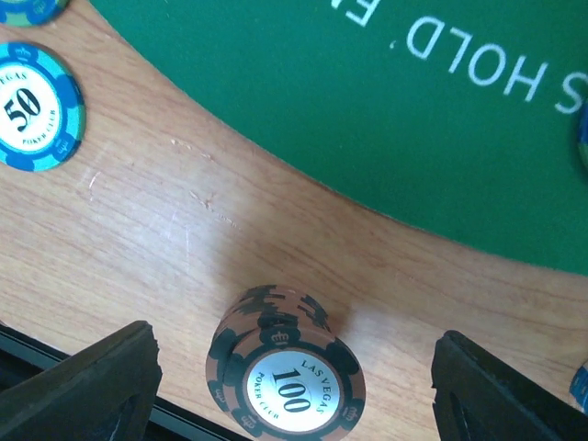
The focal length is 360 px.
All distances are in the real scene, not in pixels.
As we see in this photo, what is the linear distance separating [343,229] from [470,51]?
6.1 cm

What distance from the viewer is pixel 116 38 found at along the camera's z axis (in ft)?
0.359

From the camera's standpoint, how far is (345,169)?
0.355ft

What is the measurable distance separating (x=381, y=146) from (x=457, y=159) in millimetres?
22

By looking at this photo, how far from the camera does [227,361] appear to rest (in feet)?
0.321

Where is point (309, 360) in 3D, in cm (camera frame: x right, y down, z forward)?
(0.4, 3.7, 9.4)

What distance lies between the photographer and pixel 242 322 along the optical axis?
101 mm

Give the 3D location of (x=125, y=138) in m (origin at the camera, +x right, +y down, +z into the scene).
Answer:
(-0.055, -0.027, 0.116)

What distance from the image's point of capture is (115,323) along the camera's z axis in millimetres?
133

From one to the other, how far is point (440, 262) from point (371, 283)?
23 mm

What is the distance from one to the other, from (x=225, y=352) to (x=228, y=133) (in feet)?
0.212

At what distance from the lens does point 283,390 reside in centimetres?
9.7

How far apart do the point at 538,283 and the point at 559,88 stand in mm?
57

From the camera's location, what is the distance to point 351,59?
0.331ft

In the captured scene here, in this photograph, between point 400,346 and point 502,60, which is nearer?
point 502,60

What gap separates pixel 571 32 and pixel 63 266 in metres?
0.174

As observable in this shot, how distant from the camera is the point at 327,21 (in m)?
0.099

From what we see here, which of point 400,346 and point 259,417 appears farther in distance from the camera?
point 400,346

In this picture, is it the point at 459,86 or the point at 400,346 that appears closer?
the point at 459,86

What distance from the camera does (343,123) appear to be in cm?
10.5

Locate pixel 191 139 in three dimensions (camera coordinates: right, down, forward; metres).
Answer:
(-0.033, -0.026, 0.114)
